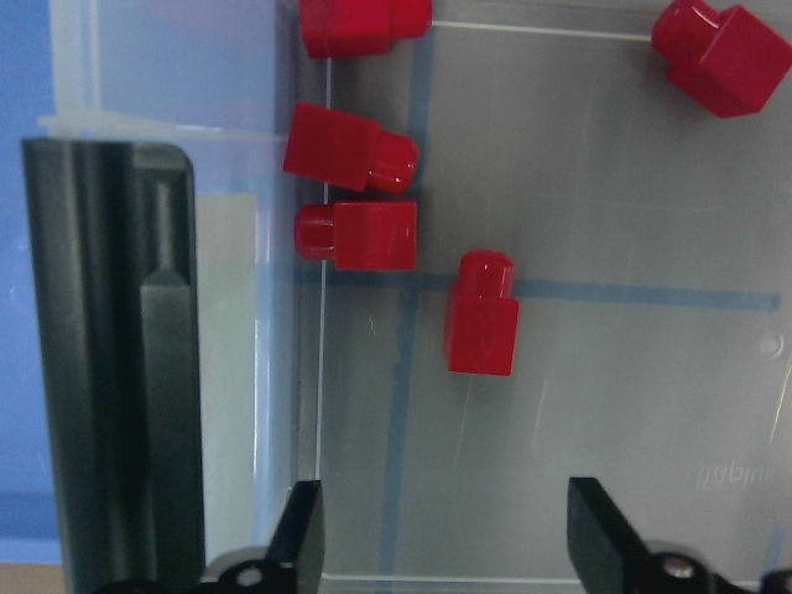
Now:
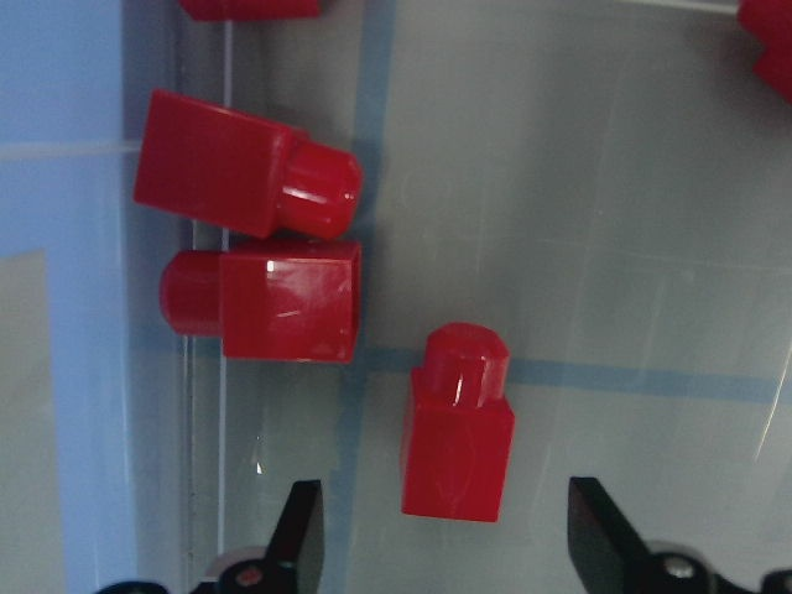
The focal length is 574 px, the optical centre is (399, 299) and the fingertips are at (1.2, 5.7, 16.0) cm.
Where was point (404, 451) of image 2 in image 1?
[448, 333]
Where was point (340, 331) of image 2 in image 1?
[410, 250]
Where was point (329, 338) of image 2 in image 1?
[403, 255]
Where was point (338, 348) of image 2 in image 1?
[408, 261]
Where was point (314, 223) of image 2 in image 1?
[390, 183]
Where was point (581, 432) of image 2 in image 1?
[567, 329]
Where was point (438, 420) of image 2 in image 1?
[470, 308]
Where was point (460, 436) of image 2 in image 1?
[485, 317]
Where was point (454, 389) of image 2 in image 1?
[481, 287]
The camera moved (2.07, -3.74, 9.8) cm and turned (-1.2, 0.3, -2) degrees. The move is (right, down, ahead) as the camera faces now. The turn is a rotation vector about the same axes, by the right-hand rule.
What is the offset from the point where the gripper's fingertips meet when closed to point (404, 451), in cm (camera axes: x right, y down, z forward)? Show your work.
In image 1: (448, 333)
Lens distortion: small
With the camera's turn undone = (448, 333) rotated by (1.2, -0.3, 2) degrees = (444, 323)
Parallax in y = 323 - 451 = -128 px
Pixels from centre = 323 - 299 = 24 px
Depth = (focal length * move down - pixels from centre * move ahead) / parallax = (574 * (-3.74) - 24 * 9.8) / (-128) = (-2146.76 - 235.2) / (-128) = -2381.96 / (-128) = 18.6 cm
Right of the camera = (x - centre x) * depth / focal length = (404 - 399) * 18.6 / 574 = 0.2 cm
Down from the camera = (y - centre y) * depth / focal length = (451 - 299) * 18.6 / 574 = 4.9 cm
Offset = (right, down, depth) - fingertips = (0.2, 4.9, 18.6) - (1.2, 5.7, 16.0) = (-1.0, -0.8, 2.6) cm
If I closed now, would that point be between the fingertips? no
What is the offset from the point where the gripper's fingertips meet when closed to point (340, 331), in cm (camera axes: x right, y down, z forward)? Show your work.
In image 1: (410, 250)
Lens distortion: small
With the camera's turn undone = (410, 250) rotated by (1.2, -0.3, 2) degrees = (409, 238)
Parallax in y = 238 - 331 = -93 px
Pixels from centre = 238 - 299 = -61 px
Depth = (focal length * move down - pixels from centre * move ahead) / parallax = (574 * (-3.74) - (-61) * 9.8) / (-93) = (-2146.76 - (-597.8)) / (-93) = -1548.96 / (-93) = 16.7 cm
Right of the camera = (x - centre x) * depth / focal length = (340 - 399) * 16.7 / 574 = -1.7 cm
Down from the camera = (y - centre y) * depth / focal length = (331 - 299) * 16.7 / 574 = 0.9 cm
Offset = (right, down, depth) - fingertips = (-1.7, 0.9, 16.7) - (1.2, 5.7, 16.0) = (-2.9, -4.8, 0.7) cm
If I closed now, would that point be between the fingertips? no
